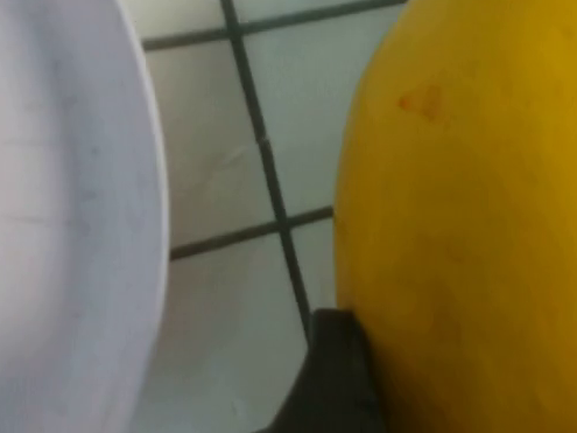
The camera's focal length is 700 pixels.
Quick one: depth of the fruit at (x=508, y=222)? Roughly 0.079 metres from the viewpoint.
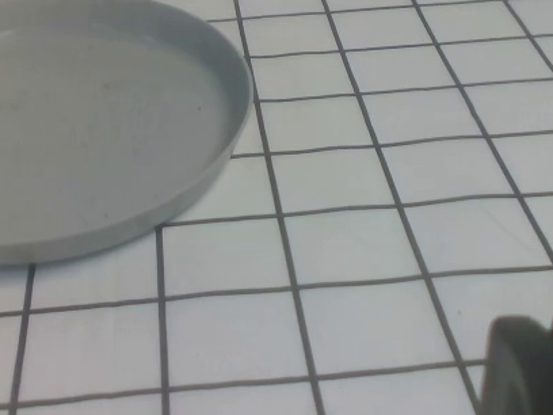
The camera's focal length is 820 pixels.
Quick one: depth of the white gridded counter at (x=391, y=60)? Roughly 0.422 metres from the viewpoint.
